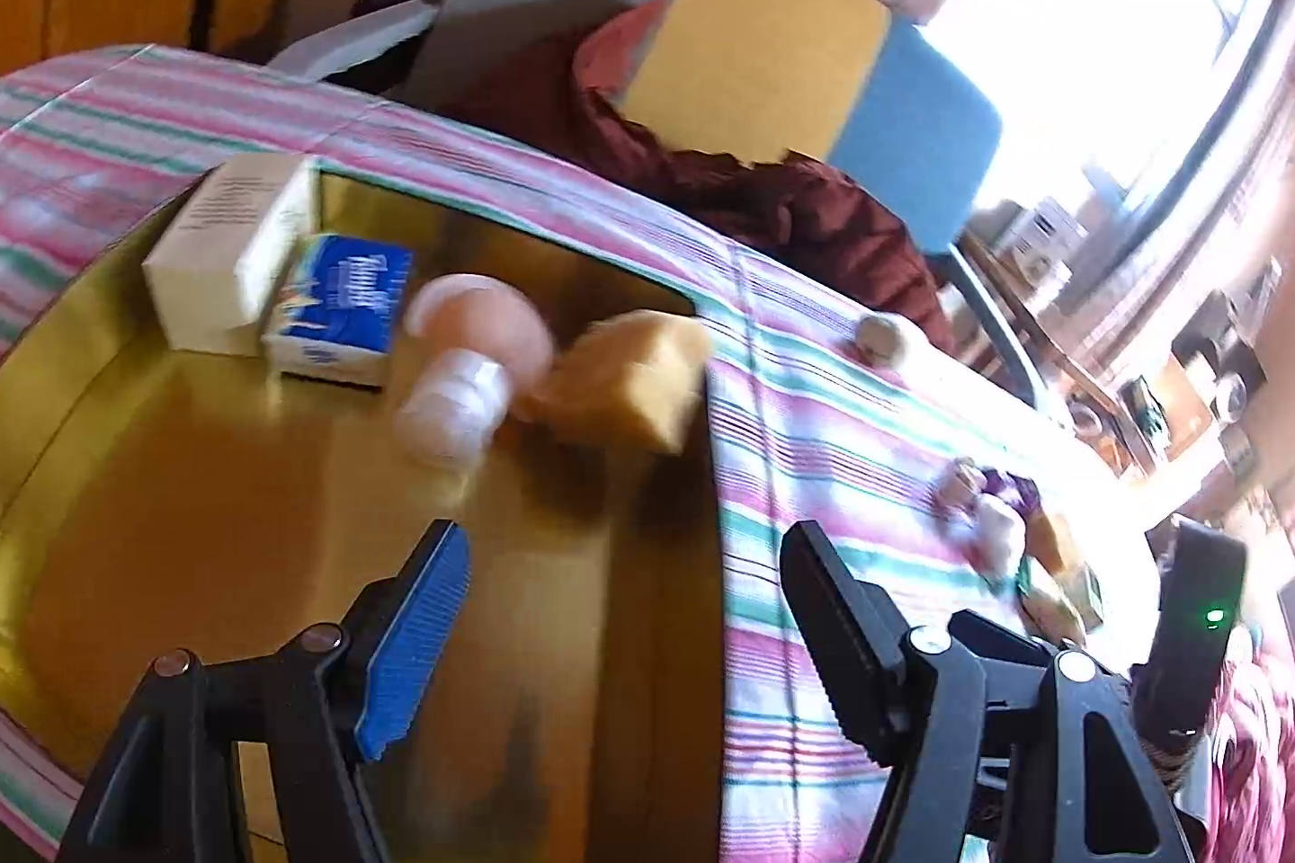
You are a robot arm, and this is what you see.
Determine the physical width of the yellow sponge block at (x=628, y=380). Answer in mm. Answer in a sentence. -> To grasp the yellow sponge block at (x=628, y=380), the gripper must open about 63 millimeters.
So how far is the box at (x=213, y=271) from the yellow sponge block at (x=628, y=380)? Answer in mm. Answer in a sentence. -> From the box at (x=213, y=271) to the yellow sponge block at (x=628, y=380) it is 172 millimeters.
